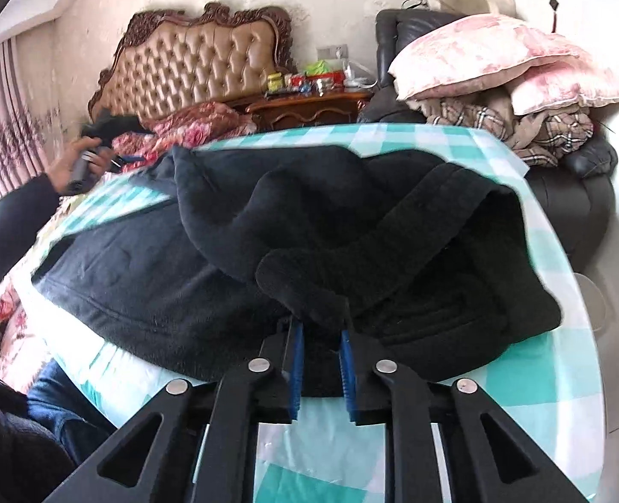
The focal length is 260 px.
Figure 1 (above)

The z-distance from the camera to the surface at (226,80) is 132 cm.
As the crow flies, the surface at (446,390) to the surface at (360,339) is 4 cm.
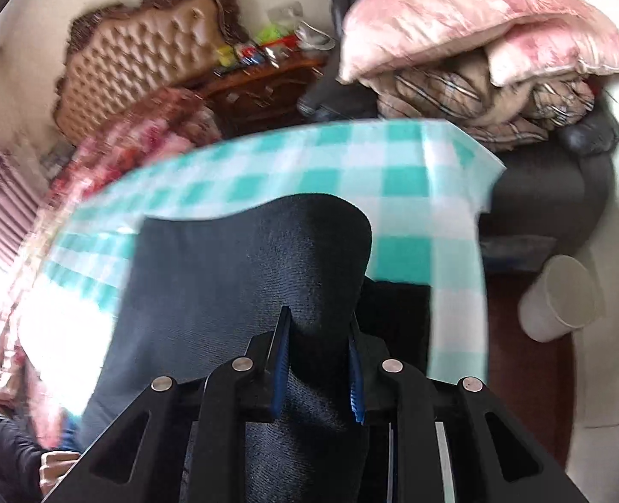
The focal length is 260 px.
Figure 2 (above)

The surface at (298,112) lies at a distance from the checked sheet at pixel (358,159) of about 78 cm.
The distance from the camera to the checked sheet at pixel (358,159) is 33 cm.
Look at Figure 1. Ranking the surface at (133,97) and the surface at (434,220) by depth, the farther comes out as the surface at (133,97).
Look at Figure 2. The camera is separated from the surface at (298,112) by 96 cm.
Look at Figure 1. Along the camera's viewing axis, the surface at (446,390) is 7 cm out.
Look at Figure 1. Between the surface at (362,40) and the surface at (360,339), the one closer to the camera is the surface at (360,339).
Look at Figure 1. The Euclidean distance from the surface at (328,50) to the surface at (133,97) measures 155 cm.
